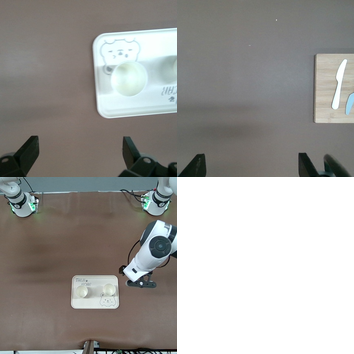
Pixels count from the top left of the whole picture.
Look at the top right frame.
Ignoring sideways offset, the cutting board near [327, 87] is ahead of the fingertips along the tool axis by 0.379 m.
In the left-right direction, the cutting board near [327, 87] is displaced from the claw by 0.235 m right.
